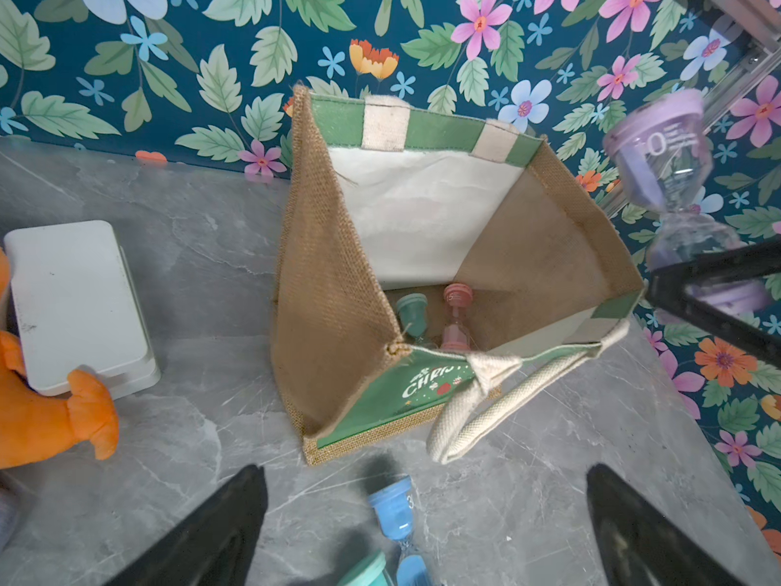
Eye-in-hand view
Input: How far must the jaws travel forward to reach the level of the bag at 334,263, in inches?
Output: 3.9 inches.
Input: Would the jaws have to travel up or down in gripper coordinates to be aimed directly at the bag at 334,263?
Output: Up.
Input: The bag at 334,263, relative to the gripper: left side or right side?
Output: Left.
